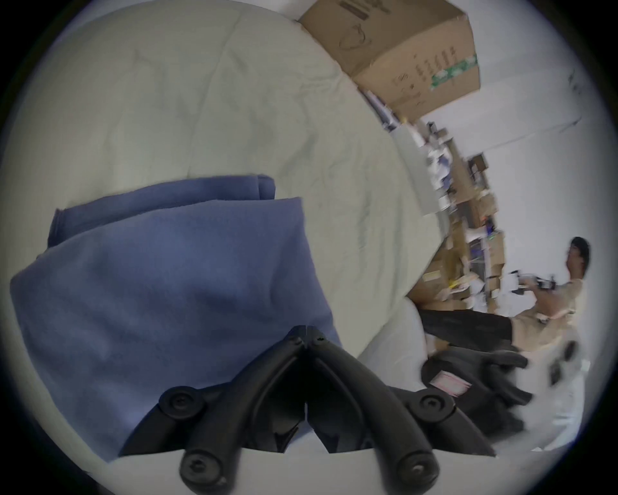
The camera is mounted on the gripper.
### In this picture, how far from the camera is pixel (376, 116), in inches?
About 16.2 in.

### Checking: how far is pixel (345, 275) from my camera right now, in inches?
About 7.9 in.

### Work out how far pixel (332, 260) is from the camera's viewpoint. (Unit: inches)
About 7.5 in.

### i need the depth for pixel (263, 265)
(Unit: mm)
About 132 mm.

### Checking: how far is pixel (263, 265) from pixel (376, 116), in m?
About 0.530 m.

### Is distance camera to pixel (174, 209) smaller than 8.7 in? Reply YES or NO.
YES.

